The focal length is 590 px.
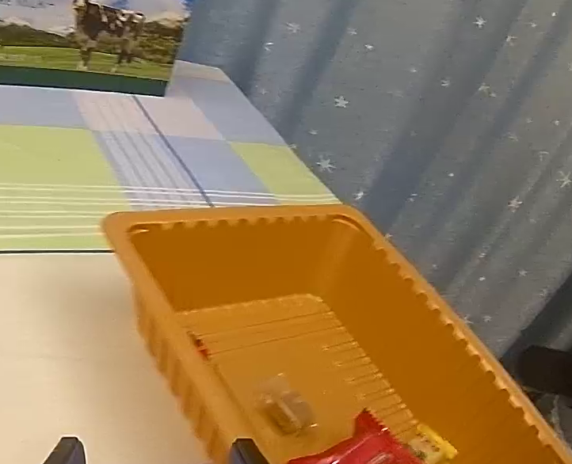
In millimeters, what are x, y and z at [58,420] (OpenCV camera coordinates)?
(-116, 97, 278)

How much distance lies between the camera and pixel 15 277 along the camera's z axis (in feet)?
1.130

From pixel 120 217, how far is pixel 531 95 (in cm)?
92.4

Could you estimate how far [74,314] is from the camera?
0.342m

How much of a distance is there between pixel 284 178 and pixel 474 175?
0.650 metres

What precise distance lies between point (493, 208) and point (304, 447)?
3.018 ft

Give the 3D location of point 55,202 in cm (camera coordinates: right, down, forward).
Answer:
(-17.1, -2.5, 41.9)

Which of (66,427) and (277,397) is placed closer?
(66,427)

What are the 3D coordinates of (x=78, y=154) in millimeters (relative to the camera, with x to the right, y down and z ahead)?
(-176, -70, 485)

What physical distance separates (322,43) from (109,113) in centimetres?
41.3

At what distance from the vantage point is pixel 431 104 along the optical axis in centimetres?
100.3

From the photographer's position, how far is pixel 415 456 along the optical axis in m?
0.326

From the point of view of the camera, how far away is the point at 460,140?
42.61 inches

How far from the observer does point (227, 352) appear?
1.217 ft

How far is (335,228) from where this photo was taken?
44.8 centimetres

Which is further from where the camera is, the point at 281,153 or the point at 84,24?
the point at 281,153

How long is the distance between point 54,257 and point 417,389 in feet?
0.870

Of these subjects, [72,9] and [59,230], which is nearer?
[59,230]

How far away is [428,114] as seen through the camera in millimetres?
1017

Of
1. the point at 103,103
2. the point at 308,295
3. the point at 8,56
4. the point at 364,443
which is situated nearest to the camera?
the point at 364,443

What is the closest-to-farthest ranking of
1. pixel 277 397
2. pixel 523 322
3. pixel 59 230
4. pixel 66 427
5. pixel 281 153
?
pixel 66 427 → pixel 277 397 → pixel 59 230 → pixel 281 153 → pixel 523 322

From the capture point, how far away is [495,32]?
94.8 centimetres

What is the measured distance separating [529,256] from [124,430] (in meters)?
1.024
